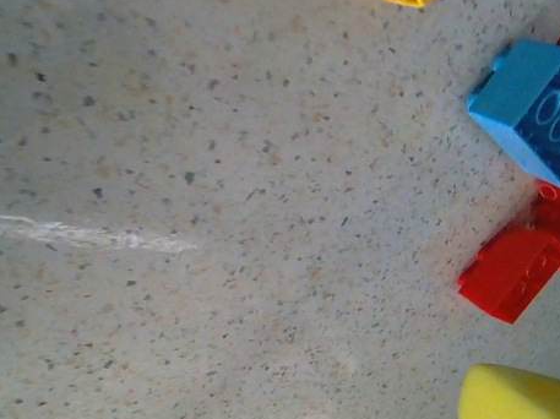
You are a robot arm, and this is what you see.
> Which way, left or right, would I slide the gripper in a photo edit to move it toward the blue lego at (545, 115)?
right
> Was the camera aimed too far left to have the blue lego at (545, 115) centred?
yes
